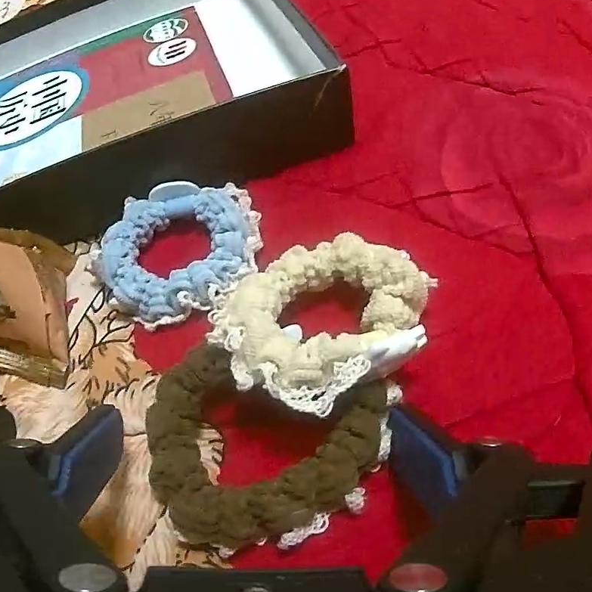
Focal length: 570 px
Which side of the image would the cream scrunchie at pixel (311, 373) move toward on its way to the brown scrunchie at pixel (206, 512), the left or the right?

left

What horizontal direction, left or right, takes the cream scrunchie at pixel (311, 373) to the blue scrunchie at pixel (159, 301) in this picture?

left

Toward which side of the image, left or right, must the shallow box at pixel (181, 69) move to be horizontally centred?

right

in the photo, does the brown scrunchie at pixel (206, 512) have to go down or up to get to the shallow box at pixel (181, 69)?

up

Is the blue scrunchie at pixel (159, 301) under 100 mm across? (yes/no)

yes

